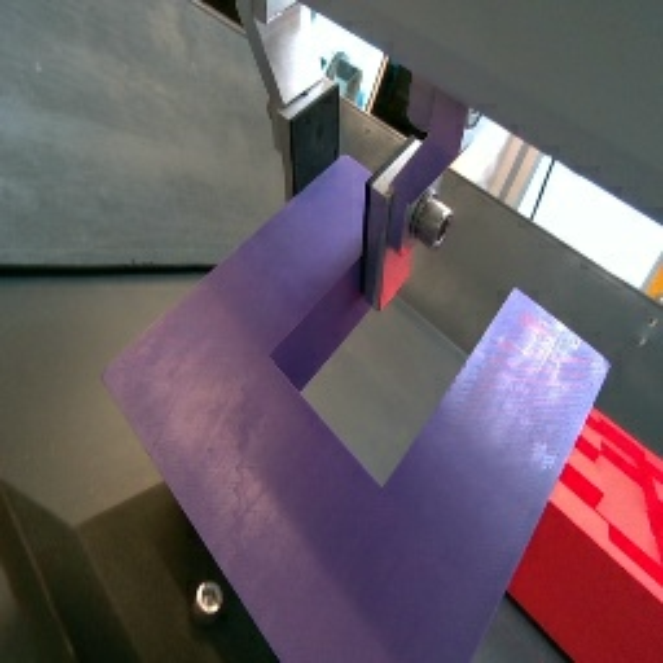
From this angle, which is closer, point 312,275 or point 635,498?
point 312,275

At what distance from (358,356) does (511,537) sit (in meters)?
0.259

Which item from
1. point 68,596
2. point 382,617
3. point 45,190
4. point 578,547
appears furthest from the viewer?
point 45,190

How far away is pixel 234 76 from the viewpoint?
42.5 cm

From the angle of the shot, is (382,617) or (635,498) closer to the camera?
(382,617)

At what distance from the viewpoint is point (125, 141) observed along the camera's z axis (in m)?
0.305

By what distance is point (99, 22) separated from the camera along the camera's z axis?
30.6 centimetres

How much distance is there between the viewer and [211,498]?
0.123 meters

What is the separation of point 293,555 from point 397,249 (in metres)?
0.096

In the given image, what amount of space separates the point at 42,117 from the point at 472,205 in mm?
463

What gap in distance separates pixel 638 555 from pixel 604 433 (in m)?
0.151

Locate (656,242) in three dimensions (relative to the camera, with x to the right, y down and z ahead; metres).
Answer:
(0.442, -0.089, 0.532)

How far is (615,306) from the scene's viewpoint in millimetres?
455

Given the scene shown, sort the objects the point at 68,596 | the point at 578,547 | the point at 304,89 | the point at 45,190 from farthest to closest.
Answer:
the point at 45,190, the point at 578,547, the point at 304,89, the point at 68,596

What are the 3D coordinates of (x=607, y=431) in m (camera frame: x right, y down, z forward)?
(0.266, 0.071, 0.376)

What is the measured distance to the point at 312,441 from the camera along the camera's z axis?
0.132 metres

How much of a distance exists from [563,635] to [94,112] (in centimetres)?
38.8

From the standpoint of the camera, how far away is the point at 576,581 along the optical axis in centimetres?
21.1

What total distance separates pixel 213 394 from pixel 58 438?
3.47 inches

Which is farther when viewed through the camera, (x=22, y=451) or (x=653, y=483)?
(x=653, y=483)

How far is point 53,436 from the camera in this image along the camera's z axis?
0.175 m

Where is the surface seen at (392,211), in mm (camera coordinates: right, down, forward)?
(25, -33, 150)

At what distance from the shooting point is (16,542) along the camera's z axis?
0.138 m
